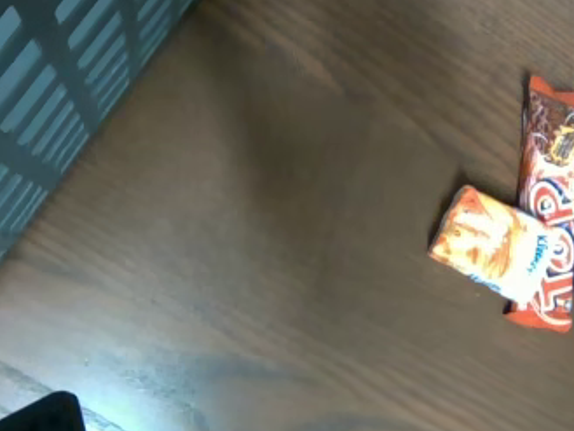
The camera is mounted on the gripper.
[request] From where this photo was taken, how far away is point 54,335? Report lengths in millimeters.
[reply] 345
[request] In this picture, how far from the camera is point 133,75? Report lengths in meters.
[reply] 0.345
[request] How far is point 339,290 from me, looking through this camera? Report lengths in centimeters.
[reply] 37.3
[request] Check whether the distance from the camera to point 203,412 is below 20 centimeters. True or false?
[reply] false
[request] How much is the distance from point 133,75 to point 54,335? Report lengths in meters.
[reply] 0.159
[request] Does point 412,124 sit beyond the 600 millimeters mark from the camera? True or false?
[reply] false
